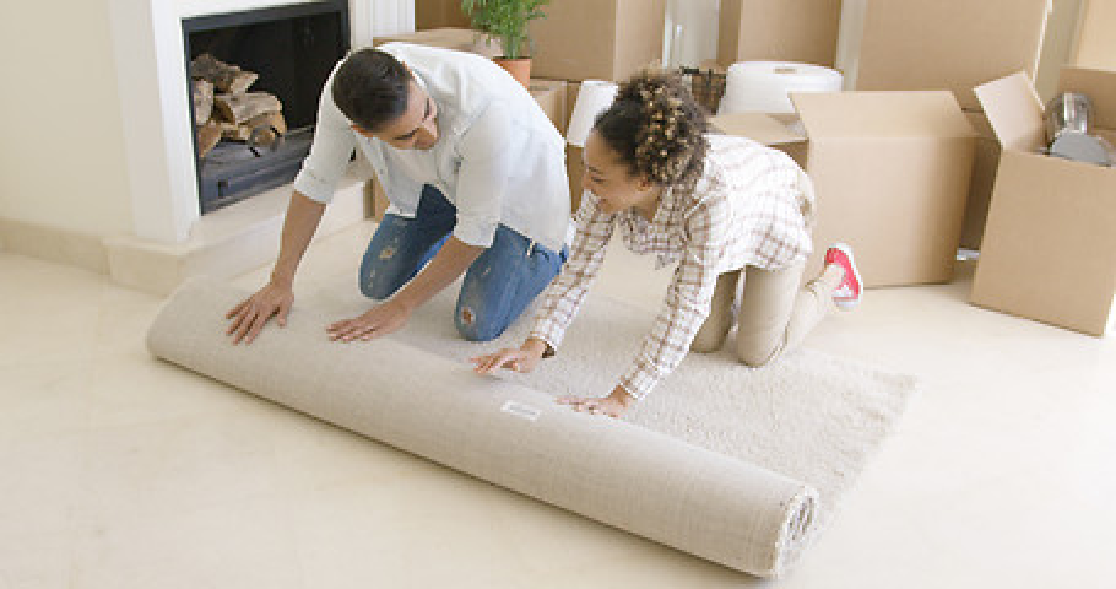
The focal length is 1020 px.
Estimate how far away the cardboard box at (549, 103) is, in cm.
325.3
